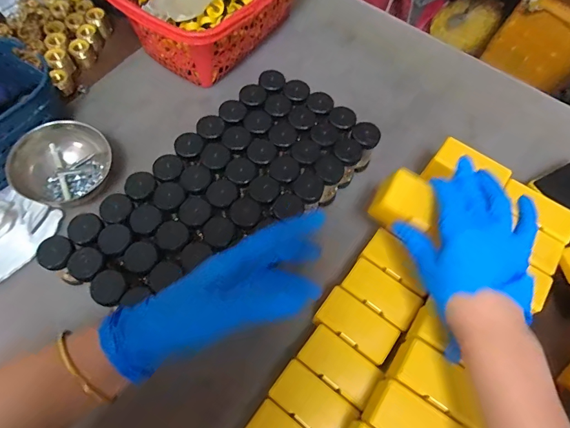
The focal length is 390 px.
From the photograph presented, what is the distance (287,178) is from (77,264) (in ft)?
0.779

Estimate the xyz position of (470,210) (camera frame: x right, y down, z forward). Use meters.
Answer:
(0.153, -0.003, 0.323)

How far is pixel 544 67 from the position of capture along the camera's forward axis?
3.753 ft

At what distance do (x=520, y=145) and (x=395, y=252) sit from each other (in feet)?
0.936

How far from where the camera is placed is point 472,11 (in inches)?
53.09

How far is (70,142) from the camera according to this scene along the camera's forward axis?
470 millimetres

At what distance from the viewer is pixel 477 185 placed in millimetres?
348

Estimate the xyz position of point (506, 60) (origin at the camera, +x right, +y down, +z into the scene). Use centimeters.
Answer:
(66.7, -46.3, 118.2)

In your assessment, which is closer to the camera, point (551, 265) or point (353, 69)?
point (551, 265)

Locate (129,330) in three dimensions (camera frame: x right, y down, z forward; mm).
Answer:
(-102, 76, 251)

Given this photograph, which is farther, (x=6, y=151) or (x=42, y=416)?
(x=6, y=151)

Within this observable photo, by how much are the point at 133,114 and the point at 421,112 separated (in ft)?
1.365

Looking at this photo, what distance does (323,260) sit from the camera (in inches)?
18.57

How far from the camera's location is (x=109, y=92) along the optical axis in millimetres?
559

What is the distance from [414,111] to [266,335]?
1.261ft

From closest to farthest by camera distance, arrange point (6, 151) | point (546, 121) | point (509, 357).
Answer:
point (509, 357), point (6, 151), point (546, 121)

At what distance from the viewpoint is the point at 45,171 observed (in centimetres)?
46.3

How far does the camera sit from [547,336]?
0.464m

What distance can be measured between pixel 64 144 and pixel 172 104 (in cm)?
15.2

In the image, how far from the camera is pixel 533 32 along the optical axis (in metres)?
1.102

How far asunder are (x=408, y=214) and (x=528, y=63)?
3.596ft

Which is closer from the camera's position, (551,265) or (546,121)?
(551,265)

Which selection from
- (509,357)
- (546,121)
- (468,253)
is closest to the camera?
(509,357)
